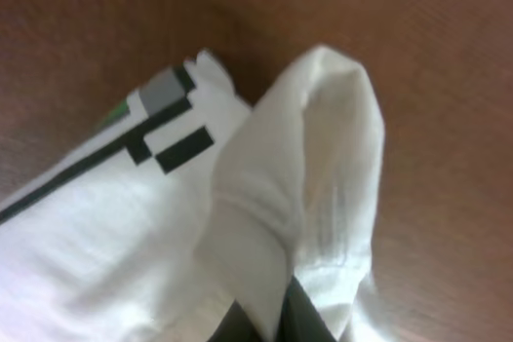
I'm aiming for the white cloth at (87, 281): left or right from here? Left
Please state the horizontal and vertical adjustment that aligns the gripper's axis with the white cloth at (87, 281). Left by 3.2 in, down by 1.1 in
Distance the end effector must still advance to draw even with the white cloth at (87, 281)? 1.3 in
